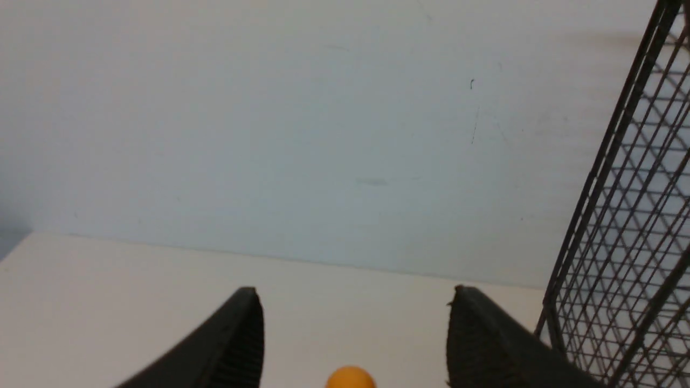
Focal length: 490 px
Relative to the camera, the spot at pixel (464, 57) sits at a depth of 276mm.
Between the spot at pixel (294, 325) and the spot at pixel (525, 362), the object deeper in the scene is the spot at pixel (294, 325).
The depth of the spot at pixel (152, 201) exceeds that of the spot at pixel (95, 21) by 86mm.
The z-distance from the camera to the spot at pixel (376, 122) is 310mm.
